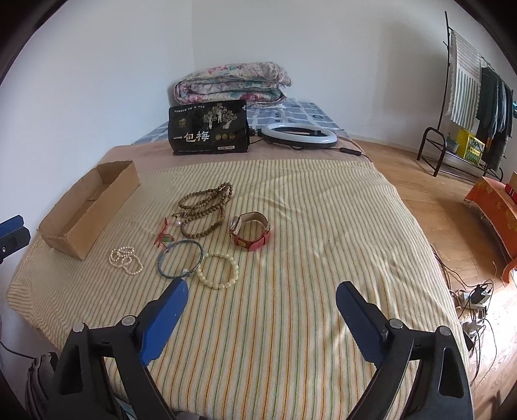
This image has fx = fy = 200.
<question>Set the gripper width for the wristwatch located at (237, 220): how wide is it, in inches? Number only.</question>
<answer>2.4</answer>
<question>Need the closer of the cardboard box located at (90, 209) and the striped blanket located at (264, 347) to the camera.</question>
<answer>striped blanket</answer>
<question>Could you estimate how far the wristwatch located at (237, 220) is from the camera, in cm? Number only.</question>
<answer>29.0</answer>
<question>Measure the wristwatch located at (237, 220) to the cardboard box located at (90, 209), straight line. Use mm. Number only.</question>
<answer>273</answer>
